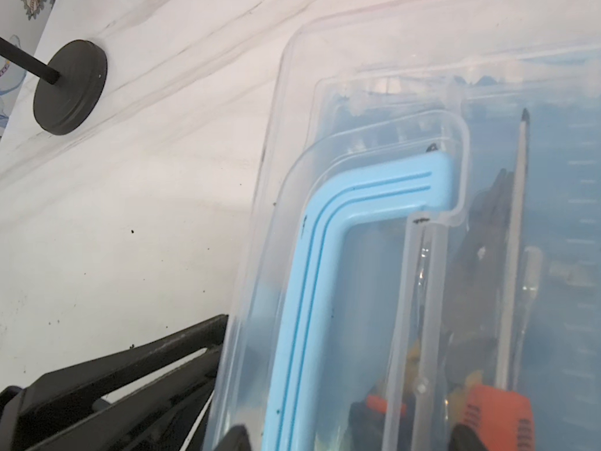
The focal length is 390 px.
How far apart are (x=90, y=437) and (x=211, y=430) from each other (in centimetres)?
4.0

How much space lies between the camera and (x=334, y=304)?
128 mm

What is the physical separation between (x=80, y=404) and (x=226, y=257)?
16.5cm

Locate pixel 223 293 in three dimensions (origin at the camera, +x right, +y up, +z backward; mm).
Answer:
(-57, -49, -312)

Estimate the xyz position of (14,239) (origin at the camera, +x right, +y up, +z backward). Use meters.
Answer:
(-0.324, -0.016, -0.494)

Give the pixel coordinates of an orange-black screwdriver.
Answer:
(498, 424)

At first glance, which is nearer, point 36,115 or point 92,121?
point 92,121

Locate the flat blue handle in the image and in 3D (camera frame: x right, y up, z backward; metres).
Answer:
(305, 322), at (0.002, -0.030, -0.130)

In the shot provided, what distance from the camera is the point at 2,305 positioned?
1.539 feet

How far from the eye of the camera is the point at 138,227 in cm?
38.5

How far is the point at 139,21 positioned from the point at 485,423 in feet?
1.702

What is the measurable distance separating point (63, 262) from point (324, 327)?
0.392 metres

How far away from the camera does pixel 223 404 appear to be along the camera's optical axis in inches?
6.11

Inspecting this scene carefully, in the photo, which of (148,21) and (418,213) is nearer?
(418,213)

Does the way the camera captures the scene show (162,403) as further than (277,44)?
No

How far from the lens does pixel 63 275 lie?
1.396 feet

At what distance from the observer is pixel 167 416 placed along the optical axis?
0.147 meters

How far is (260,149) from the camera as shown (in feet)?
1.091

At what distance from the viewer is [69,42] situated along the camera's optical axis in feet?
1.822
